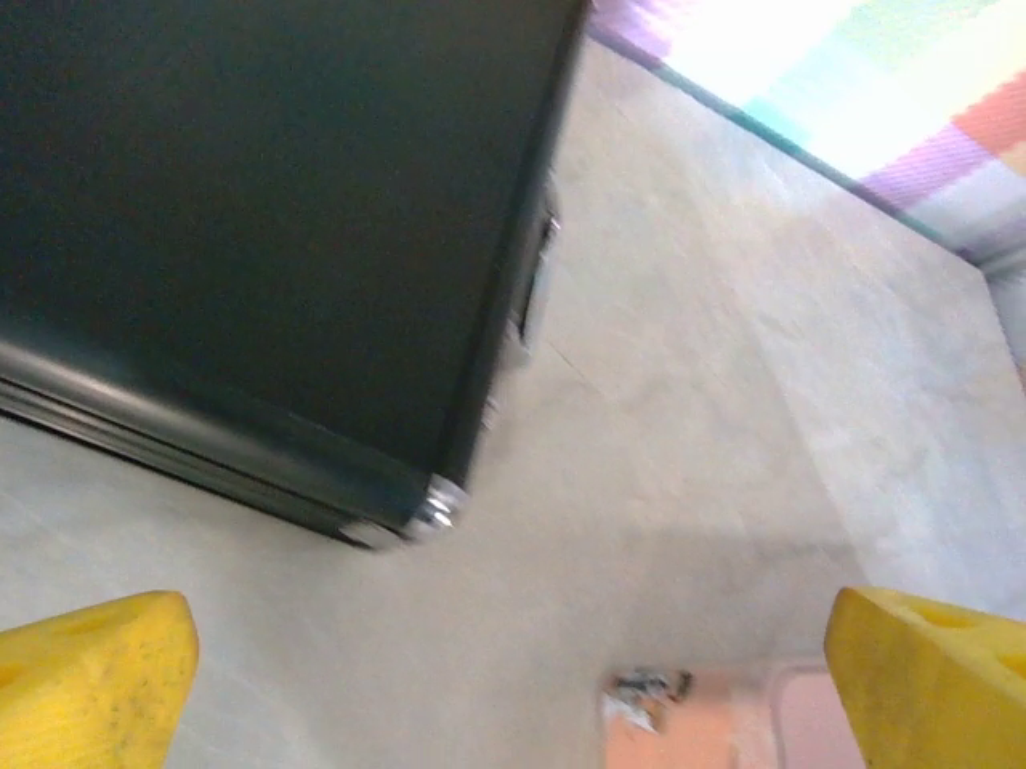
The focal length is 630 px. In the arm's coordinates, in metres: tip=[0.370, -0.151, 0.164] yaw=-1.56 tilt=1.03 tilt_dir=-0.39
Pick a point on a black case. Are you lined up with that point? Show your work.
Black case: at (273, 212)
Where the gripper would land, going straight down: (261, 662)
Gap right in the picture ~ -0.033 m
Gap up in the picture ~ 0.117 m
Picture right, in the arm's axes = (cos(yaw), sin(yaw)) = (cos(-1.56), sin(-1.56)) = (0.011, -1.000)
Picture up, in the arm's axes = (-sin(yaw), cos(yaw)) = (1.000, 0.011)
Move = gap right * picture right + gap up * picture up = -0.033 * (0.011, -1.000) + 0.117 * (1.000, 0.011) = (0.117, 0.034) m
Goal = tip + move = (0.370, -0.151) + (0.117, 0.034) = (0.487, -0.117) m
Distance to move = sqrt(0.117**2 + 0.034**2) = 0.122 m
Lined up (within 0.02 m)? 0.122 >= 0.02, so no
